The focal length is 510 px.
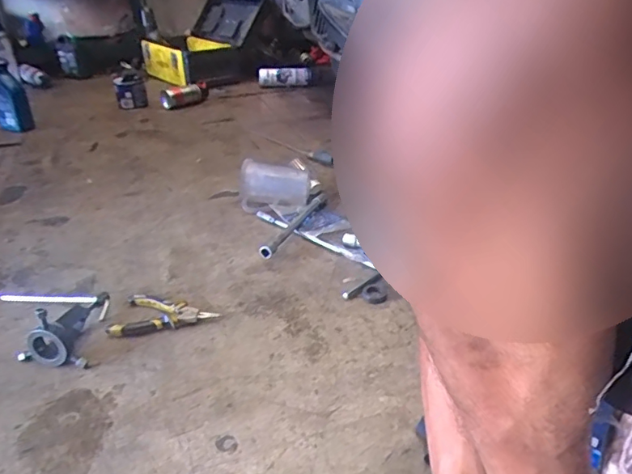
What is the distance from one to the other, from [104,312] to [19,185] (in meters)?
0.793

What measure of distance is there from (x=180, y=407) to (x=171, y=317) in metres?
0.163

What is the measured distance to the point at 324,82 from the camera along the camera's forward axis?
2.153m

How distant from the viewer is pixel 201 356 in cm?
67.4

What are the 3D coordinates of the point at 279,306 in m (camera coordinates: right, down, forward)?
(-0.055, 0.106, 0.762)

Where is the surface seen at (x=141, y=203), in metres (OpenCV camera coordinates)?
(-0.395, -0.076, 1.141)

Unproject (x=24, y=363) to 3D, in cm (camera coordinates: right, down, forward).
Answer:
(-39.0, 16.9, 67.6)

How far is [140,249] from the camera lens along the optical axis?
0.954 m

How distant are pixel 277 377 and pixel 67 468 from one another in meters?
0.246

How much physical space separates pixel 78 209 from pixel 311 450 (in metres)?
0.866

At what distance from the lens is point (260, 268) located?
0.862m

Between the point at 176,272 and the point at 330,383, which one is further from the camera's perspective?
the point at 176,272

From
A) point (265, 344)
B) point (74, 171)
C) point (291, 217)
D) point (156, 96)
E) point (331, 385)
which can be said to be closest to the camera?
point (331, 385)

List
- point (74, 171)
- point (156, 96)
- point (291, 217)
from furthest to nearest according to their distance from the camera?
point (156, 96), point (74, 171), point (291, 217)

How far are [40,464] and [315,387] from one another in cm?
30.8

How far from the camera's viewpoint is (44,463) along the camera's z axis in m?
0.535

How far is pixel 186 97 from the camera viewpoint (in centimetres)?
209.3

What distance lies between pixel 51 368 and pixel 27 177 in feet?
3.110

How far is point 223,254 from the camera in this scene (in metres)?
0.913

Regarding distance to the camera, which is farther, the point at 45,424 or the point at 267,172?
the point at 267,172

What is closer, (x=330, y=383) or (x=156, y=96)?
(x=330, y=383)

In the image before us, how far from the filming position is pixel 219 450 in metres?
0.541

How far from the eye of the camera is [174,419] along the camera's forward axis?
0.583 meters
